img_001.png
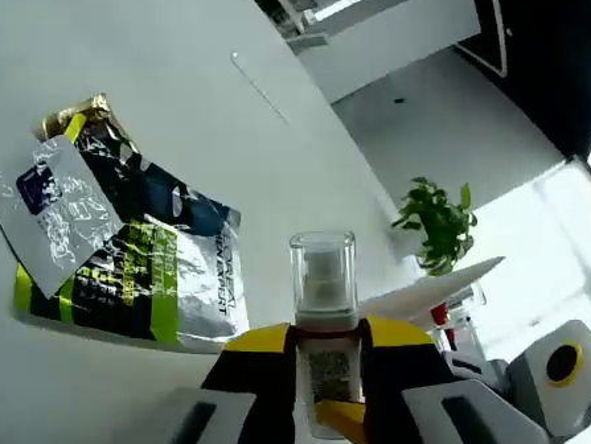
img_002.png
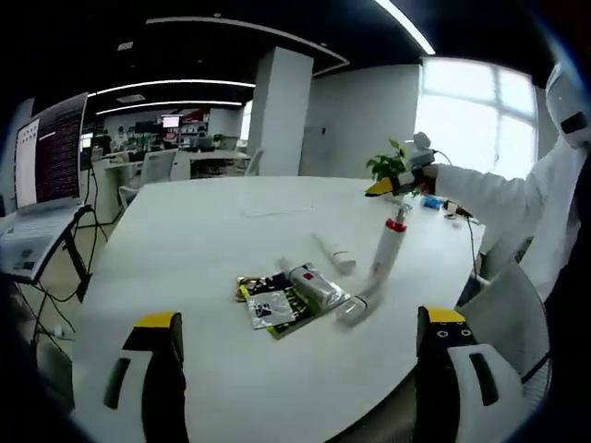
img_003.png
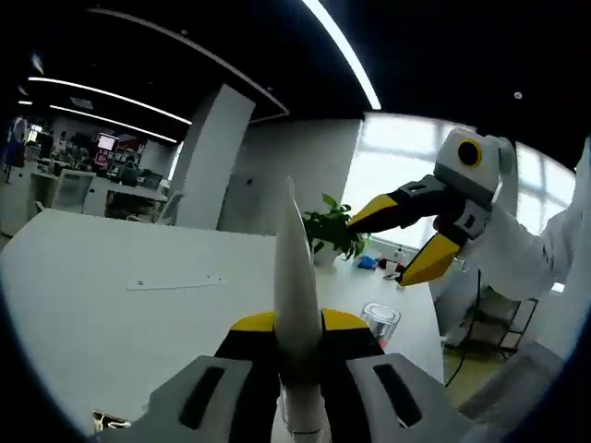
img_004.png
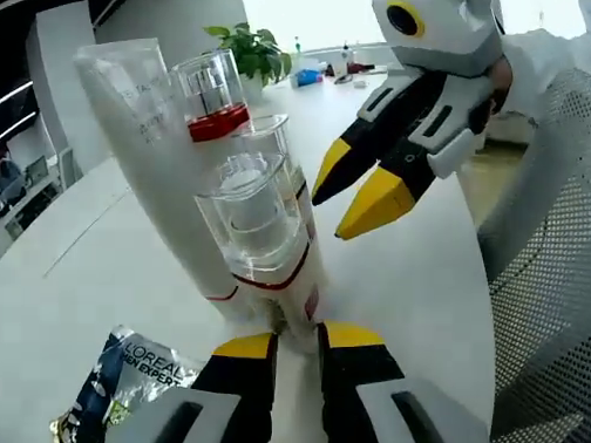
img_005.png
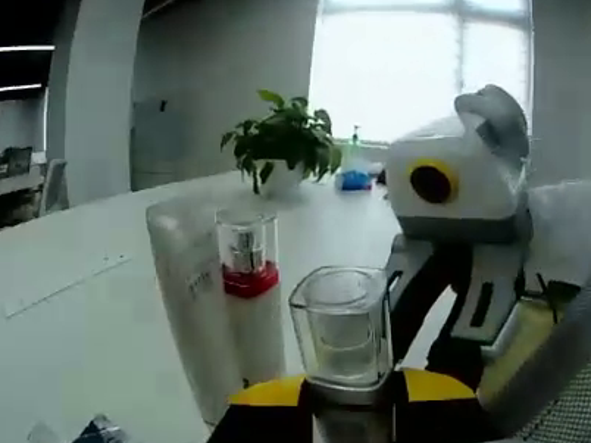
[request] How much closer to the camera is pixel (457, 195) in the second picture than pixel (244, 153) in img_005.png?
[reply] 0.74m
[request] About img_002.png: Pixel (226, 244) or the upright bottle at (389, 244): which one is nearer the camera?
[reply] the upright bottle at (389, 244)
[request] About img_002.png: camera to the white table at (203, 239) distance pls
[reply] 0.44m
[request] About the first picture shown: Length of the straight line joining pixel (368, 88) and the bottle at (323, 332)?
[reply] 4.12m
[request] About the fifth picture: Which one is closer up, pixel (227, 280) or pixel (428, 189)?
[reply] pixel (428, 189)
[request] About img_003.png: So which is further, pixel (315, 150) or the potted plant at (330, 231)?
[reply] pixel (315, 150)
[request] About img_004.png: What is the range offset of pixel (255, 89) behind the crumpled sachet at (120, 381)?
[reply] 0.71m
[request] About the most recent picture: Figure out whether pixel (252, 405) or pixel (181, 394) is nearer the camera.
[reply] pixel (252, 405)
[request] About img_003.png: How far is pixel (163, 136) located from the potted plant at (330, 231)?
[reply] 6.45m
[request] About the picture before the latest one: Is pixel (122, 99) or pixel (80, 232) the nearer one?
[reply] pixel (122, 99)
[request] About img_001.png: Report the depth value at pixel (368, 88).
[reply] 3.60m
